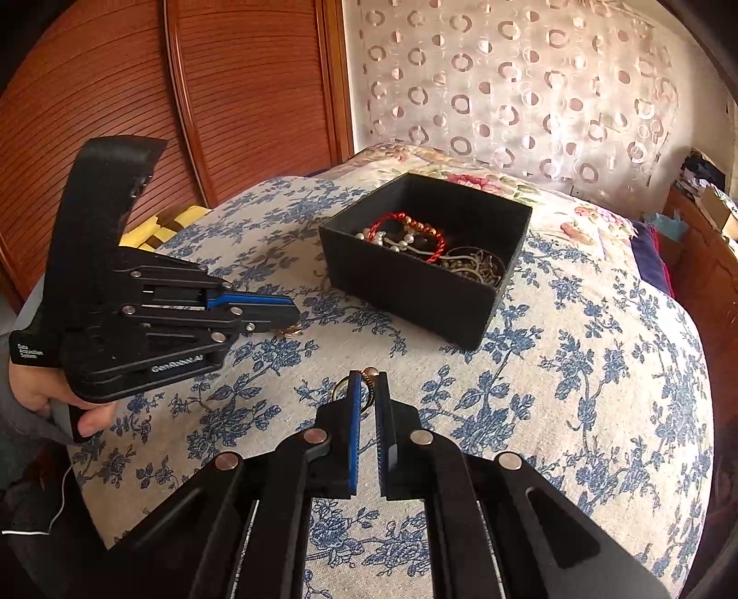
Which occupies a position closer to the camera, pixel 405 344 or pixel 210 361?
pixel 210 361

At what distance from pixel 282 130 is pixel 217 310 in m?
1.108

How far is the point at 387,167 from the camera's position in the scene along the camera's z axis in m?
1.127

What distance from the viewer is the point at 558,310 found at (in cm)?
19.7

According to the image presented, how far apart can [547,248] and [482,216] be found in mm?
95

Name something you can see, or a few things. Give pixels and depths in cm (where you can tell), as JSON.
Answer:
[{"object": "flowered bedspread", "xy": [576, 368], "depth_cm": 16.0}, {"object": "gold ring", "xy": [364, 378]}]

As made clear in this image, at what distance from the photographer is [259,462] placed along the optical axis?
0.229ft

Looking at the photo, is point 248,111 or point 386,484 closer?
point 386,484

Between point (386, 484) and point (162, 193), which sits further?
point (162, 193)

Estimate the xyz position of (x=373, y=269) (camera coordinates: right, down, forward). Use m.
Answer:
(0.004, -0.028, 0.186)

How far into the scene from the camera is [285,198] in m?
0.372

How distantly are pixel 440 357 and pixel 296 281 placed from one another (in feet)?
0.448

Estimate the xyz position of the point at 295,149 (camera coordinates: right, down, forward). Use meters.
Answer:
(-0.303, -0.689, 1.041)

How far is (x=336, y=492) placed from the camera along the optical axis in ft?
0.204

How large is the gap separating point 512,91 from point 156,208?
6.618ft

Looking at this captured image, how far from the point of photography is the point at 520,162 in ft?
5.116

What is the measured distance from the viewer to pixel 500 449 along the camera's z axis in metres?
0.133

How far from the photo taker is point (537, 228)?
814 mm
